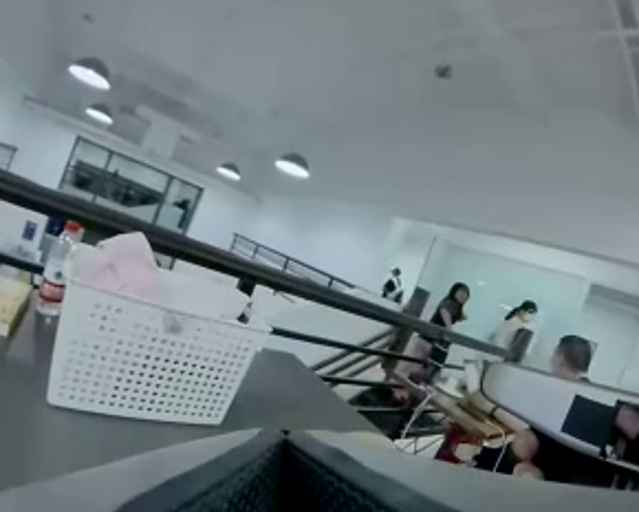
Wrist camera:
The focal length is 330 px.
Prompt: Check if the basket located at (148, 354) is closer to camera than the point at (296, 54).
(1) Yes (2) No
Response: 1

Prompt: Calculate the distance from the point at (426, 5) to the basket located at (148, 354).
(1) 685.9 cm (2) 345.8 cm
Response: 2

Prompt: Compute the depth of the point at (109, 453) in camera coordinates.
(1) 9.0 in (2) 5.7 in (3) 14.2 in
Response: 3

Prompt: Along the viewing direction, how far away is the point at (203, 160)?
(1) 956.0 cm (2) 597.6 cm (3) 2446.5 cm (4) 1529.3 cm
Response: 2

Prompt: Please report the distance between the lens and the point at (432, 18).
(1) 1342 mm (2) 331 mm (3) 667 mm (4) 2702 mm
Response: 4

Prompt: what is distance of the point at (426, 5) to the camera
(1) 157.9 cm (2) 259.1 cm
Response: 2

